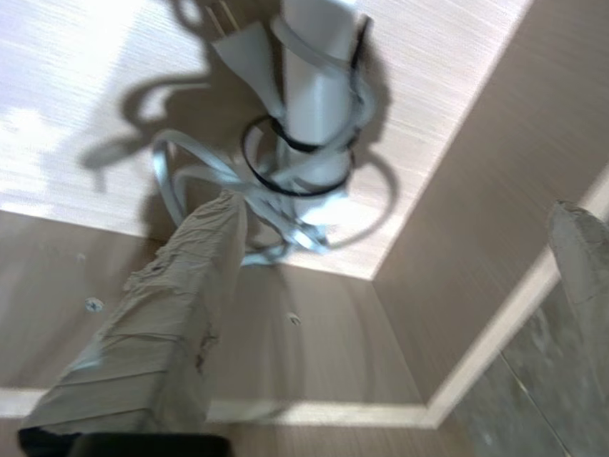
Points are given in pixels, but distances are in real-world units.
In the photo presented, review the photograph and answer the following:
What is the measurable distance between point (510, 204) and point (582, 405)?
0.174m

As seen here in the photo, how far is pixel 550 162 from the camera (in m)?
0.223

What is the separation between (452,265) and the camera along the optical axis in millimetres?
279

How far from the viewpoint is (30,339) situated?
9.01 inches

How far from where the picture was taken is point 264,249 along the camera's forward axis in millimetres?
323

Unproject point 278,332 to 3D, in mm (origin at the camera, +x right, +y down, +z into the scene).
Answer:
(-15, 64, 285)

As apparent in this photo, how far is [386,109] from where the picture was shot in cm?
29.2

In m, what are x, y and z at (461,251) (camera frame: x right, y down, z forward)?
(0.098, 0.014, 0.275)

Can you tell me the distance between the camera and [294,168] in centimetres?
25.1

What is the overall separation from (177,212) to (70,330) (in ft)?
0.279

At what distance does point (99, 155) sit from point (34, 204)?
5.0 centimetres

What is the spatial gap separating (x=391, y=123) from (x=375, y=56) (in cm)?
4.4

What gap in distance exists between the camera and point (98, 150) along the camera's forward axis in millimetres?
276

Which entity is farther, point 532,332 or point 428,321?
point 532,332

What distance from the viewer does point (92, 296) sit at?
0.853 feet

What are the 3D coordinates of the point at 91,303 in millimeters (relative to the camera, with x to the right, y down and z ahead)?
(-111, 40, 257)

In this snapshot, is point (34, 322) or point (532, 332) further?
point (532, 332)

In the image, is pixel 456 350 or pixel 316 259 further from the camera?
pixel 316 259

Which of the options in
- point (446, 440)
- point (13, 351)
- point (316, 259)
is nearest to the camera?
point (13, 351)

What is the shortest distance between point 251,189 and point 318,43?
92mm

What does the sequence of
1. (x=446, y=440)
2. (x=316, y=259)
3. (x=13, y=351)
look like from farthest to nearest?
(x=316, y=259) → (x=446, y=440) → (x=13, y=351)

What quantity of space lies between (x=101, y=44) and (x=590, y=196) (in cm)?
25.0

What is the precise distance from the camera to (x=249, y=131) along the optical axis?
0.907 ft
